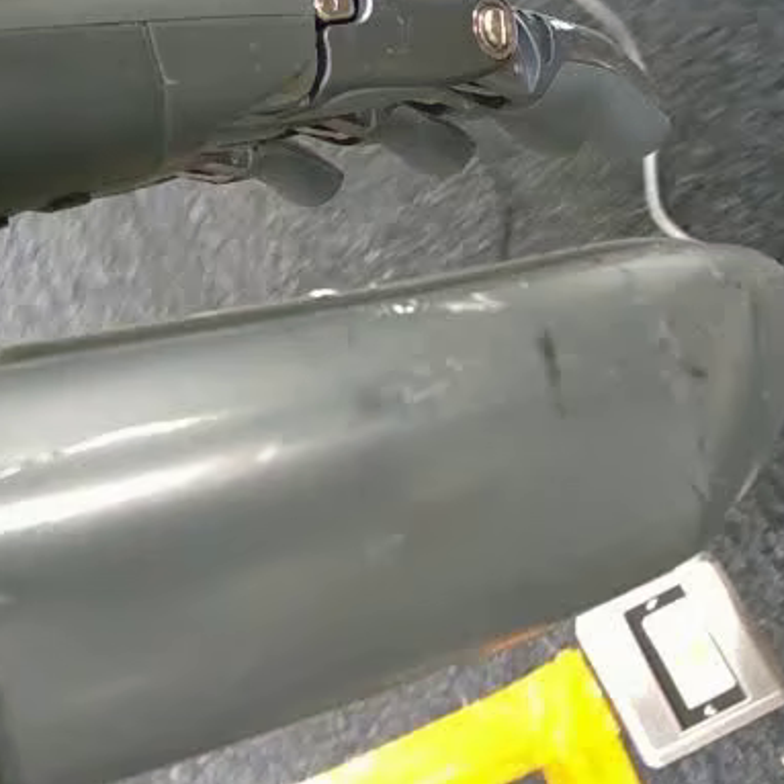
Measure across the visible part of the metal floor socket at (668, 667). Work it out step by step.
True size ≈ 11.6 cm
Edges: (609, 699), (747, 625)
Size in the image = sqrt((747 - 609)^2 + (699 - 625)^2) = 157 px
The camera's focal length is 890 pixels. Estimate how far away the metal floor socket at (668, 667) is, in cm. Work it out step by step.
Depth = focal length * true size / size in the image = 890 * 11.6 / 157 = 65.8 cm
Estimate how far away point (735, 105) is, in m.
0.815
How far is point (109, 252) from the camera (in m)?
0.897
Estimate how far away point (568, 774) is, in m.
0.637
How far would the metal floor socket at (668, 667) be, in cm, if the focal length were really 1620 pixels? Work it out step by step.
Depth = focal length * true size / size in the image = 1620 * 11.6 / 157 = 119.7 cm
